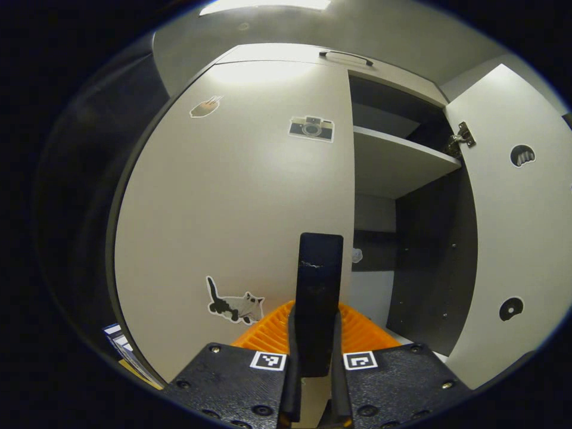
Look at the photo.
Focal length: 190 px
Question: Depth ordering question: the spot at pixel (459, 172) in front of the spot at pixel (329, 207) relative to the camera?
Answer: no

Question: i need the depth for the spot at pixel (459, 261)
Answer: 228 mm

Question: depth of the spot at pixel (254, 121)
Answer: 184 mm

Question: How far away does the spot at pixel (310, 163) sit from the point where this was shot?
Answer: 173 mm

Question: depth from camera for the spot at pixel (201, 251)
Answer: 153 mm

